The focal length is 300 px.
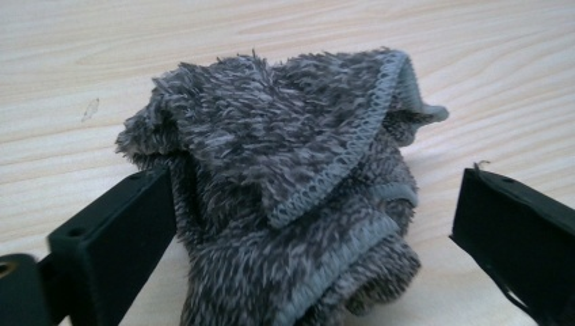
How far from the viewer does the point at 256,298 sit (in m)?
0.084

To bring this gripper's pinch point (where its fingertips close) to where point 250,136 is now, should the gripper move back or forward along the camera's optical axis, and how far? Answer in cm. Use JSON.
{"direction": "back", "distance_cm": 2.3}

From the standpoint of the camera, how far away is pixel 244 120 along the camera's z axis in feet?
0.332

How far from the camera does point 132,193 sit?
0.235 feet

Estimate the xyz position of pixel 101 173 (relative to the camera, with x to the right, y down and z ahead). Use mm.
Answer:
(-94, 5, 147)

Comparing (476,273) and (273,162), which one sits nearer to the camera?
(273,162)

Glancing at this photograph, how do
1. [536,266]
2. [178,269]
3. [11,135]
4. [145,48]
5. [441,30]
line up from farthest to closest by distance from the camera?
[441,30], [145,48], [11,135], [178,269], [536,266]

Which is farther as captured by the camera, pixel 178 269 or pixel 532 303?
pixel 178 269

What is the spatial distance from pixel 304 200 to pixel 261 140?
2.7 cm

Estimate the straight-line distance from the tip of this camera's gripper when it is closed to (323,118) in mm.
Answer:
26

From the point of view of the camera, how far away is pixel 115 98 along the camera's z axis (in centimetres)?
16.8

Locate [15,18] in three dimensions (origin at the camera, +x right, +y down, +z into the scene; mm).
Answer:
(-181, -96, 195)

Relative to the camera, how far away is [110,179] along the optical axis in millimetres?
145

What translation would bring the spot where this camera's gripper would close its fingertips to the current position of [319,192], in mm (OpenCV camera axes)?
(-1, 0, -38)

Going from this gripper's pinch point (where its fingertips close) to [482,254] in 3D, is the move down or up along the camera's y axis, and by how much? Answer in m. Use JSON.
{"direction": "down", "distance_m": 0.018}

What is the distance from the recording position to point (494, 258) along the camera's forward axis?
3.03 inches

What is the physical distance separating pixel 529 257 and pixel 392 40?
17.1 cm

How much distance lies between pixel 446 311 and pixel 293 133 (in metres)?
0.101

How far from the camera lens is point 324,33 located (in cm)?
20.2

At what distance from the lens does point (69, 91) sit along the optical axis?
169 mm

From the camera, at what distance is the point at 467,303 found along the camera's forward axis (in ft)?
0.413

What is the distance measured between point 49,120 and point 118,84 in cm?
4.0

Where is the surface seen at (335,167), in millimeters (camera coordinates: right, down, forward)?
(13, 1, 78)

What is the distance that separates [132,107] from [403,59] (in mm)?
143

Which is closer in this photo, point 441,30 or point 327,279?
point 327,279

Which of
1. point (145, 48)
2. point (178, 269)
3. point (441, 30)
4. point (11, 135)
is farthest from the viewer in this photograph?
point (441, 30)
